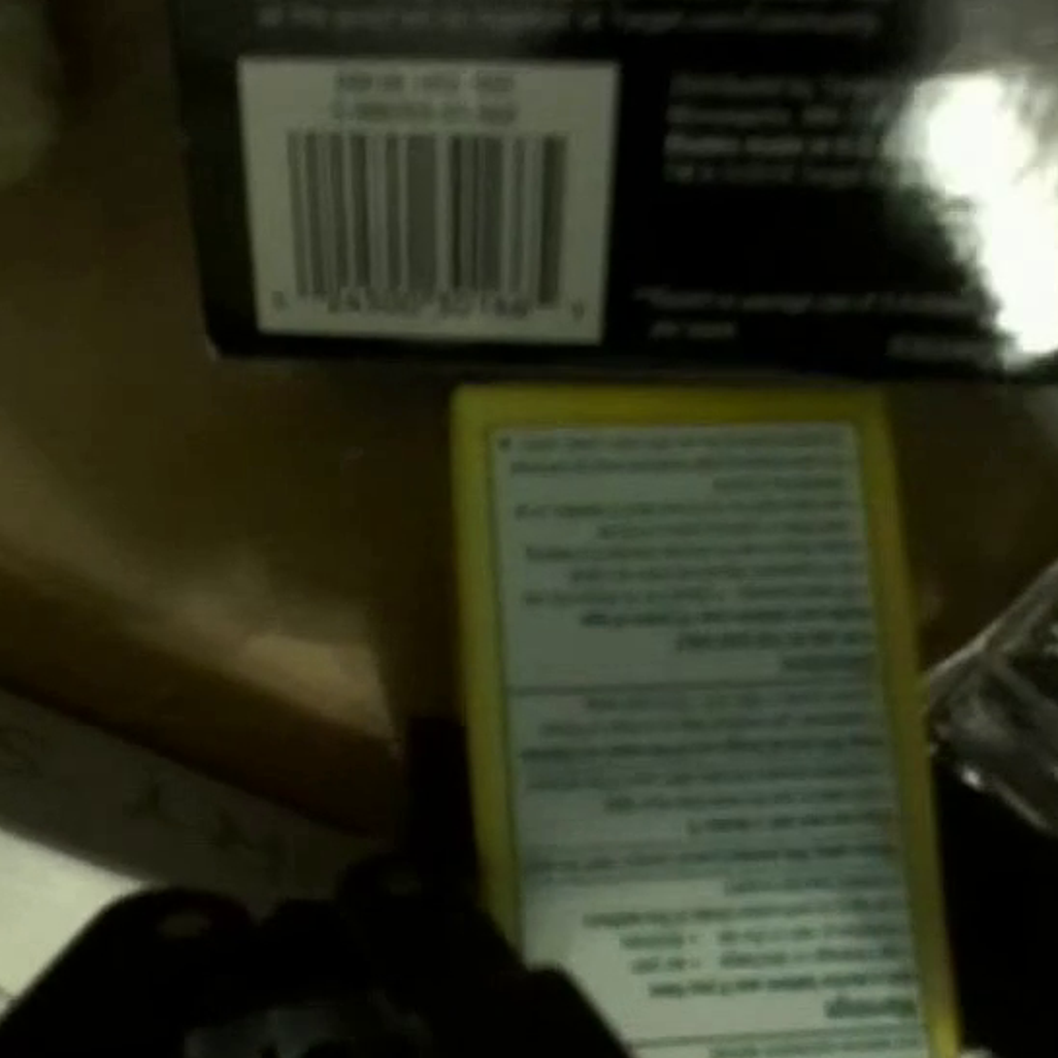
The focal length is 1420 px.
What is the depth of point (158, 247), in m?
0.163
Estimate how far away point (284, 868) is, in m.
0.170
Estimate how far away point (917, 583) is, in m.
0.171
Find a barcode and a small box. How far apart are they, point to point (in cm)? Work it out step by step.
Barcode: pixel (431, 167), depth: about 13.2 cm
Small box: pixel (855, 148), depth: about 12.8 cm
Offset in the image plane: about 3.8 cm
Depth offset = 13.2 - 12.8 = 0.4 cm
Total distance = sqrt(offset in the image plane^2 + depth offset^2) = sqrt(3.8^2 + 0.4^2) = 3.8 cm
